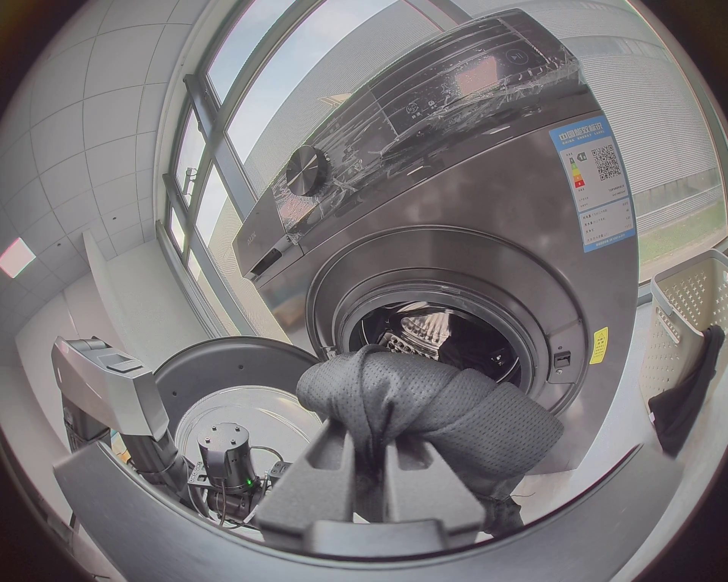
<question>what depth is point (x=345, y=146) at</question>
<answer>It's about 17 cm away.</answer>
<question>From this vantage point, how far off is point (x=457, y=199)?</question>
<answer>The camera is 16 cm from point (x=457, y=199).</answer>
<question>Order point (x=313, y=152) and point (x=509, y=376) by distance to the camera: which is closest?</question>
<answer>Point (x=313, y=152) is in front.</answer>
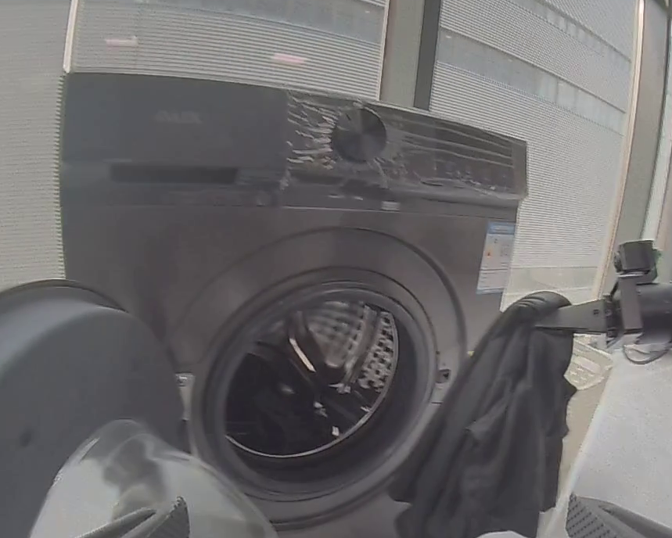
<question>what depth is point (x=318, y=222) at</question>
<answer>It's about 44 cm away.</answer>
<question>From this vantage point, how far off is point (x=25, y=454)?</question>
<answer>The camera is 13 cm from point (x=25, y=454).</answer>
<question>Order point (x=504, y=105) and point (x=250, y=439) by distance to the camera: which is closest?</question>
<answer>Point (x=250, y=439) is in front.</answer>
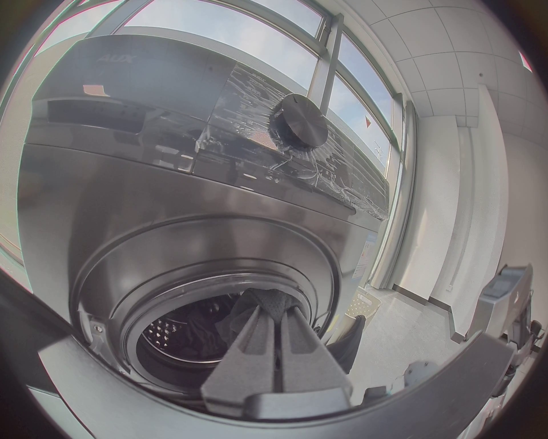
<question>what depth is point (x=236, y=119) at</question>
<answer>It's about 10 cm away.</answer>
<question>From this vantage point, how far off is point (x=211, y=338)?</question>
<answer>The camera is 30 cm from point (x=211, y=338).</answer>
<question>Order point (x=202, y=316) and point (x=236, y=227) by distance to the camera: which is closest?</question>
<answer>Point (x=236, y=227) is in front.</answer>
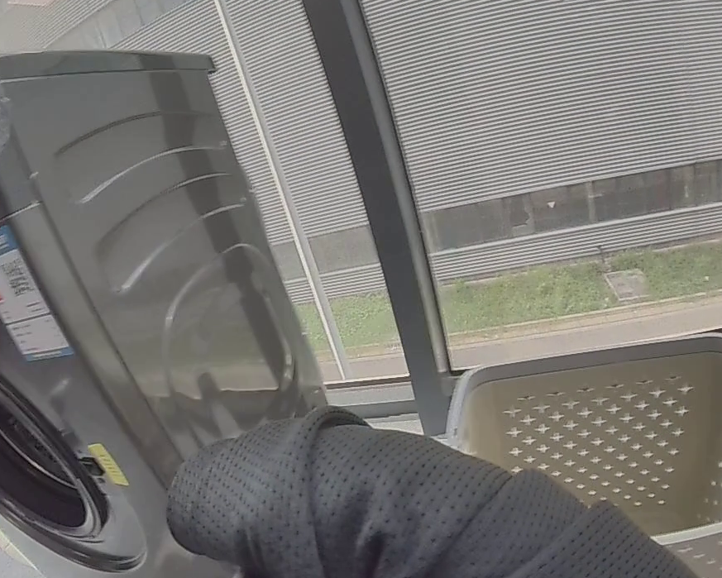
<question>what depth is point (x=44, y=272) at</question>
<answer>It's about 26 cm away.</answer>
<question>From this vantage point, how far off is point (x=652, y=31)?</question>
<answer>The camera is 60 cm from point (x=652, y=31).</answer>
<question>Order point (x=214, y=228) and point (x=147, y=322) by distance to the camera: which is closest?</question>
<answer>Point (x=147, y=322) is in front.</answer>
